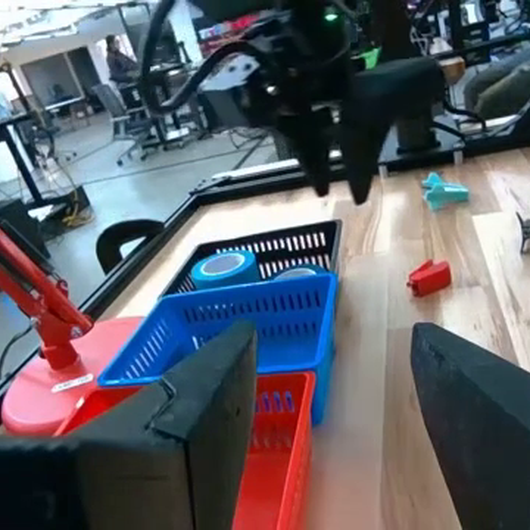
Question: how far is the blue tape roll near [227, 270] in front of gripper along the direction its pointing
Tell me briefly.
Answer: The approach-axis offset between the TCP and the blue tape roll near [227, 270] is 31.6 centimeters.

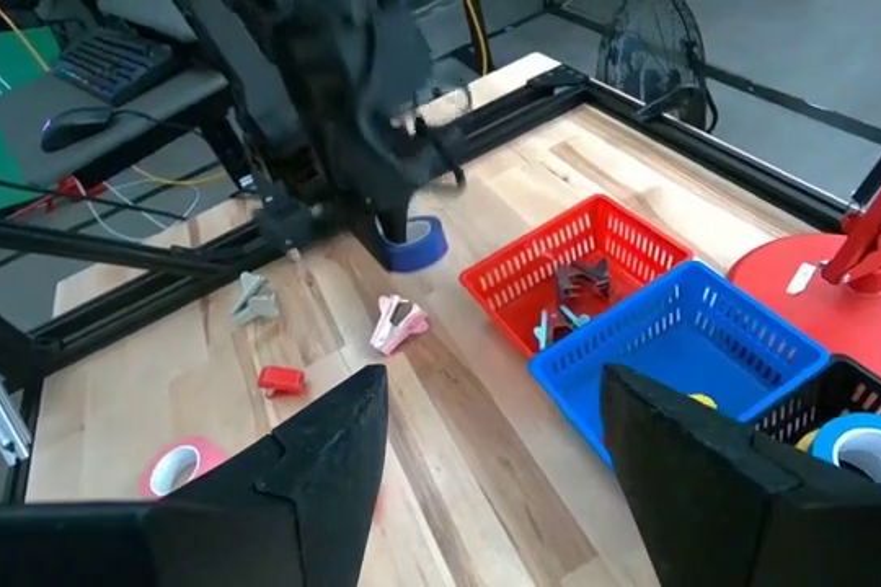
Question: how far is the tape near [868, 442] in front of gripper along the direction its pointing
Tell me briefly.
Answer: The approach-axis offset between the TCP and the tape near [868, 442] is 14.7 centimeters.

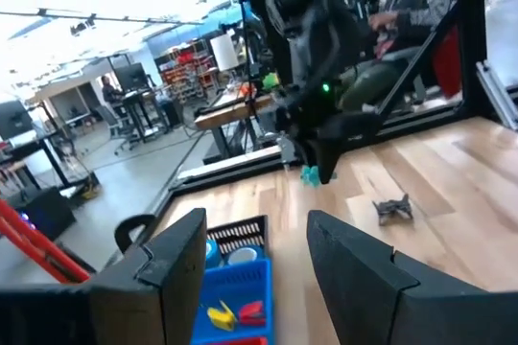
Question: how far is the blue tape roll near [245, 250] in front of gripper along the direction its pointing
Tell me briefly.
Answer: The approach-axis offset between the TCP and the blue tape roll near [245, 250] is 32.0 centimeters.

